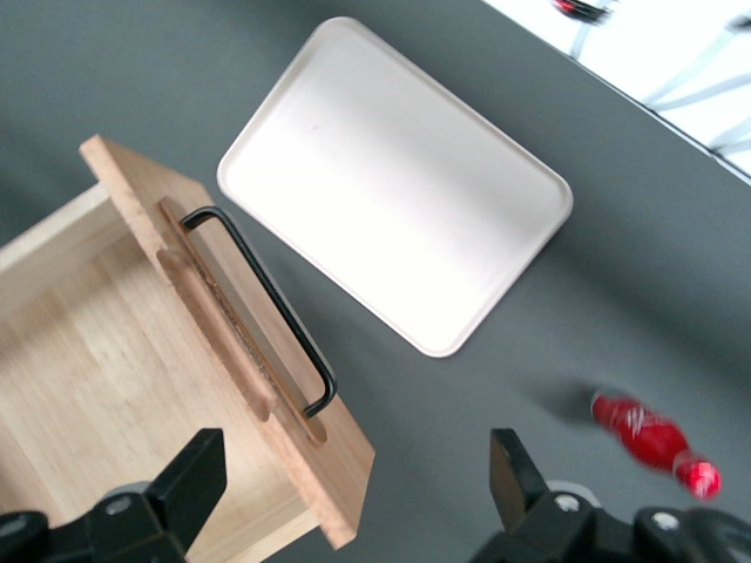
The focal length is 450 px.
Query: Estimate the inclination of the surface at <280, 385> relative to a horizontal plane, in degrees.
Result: ~88°
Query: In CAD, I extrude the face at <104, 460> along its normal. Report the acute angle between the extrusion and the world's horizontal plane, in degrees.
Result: ~88°
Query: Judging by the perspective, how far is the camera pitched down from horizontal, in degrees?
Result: ~85°
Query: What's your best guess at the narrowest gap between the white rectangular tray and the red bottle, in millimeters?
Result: ~163 mm
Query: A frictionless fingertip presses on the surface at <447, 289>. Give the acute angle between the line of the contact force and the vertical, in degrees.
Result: ~0°
